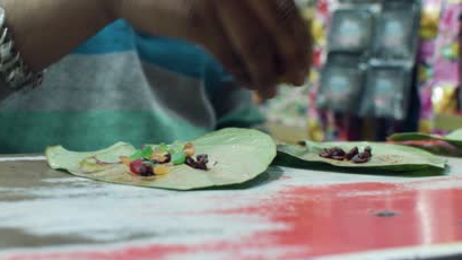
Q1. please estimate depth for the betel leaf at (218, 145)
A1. It's about 611 millimeters away.

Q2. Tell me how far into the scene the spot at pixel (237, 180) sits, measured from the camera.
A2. I'd say 531 millimeters.

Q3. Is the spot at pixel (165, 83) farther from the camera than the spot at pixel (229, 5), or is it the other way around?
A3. The more distant is the spot at pixel (165, 83).

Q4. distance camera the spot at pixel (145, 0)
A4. Roughly 592 millimeters from the viewpoint.

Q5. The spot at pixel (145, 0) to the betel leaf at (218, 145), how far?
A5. Roughly 100 millimeters.

